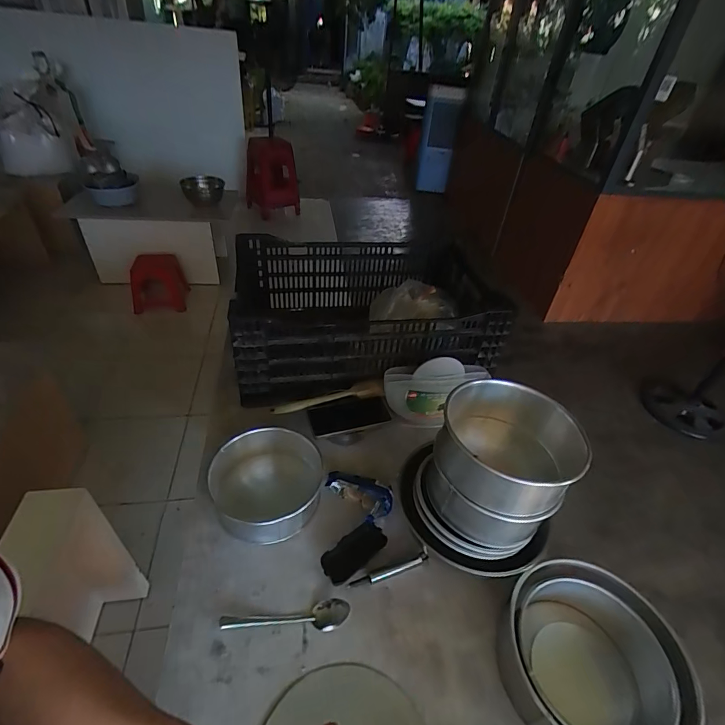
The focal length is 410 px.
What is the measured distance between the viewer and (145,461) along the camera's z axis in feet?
4.981

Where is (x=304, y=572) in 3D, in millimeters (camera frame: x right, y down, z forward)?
(-91, 327, 631)

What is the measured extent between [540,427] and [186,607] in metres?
0.563

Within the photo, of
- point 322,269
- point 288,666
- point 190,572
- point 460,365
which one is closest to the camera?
point 288,666

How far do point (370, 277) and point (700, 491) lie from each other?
64.68 inches

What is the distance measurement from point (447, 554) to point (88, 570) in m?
0.907

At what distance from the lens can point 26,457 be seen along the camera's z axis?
1.273m

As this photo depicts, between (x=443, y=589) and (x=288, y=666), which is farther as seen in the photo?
(x=443, y=589)

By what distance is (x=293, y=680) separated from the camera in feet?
1.734

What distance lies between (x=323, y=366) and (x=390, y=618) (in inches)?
17.93

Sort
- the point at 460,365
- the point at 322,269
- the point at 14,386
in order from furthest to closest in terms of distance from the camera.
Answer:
the point at 14,386 > the point at 322,269 > the point at 460,365

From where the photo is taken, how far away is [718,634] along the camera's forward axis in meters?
1.257

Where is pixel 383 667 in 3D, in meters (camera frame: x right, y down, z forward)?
(0.028, 0.408, 0.542)

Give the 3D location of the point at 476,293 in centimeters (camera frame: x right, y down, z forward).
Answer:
(32.1, -19.2, 113.5)

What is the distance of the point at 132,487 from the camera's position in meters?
1.436

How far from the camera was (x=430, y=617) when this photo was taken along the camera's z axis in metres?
0.594

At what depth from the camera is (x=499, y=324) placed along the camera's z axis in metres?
0.884

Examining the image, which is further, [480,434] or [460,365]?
[460,365]

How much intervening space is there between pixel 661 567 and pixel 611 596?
115.1 centimetres

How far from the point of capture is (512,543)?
0.577 metres

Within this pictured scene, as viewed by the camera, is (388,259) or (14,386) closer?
(388,259)

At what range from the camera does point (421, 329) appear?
84.8 cm

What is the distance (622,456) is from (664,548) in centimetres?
43.7
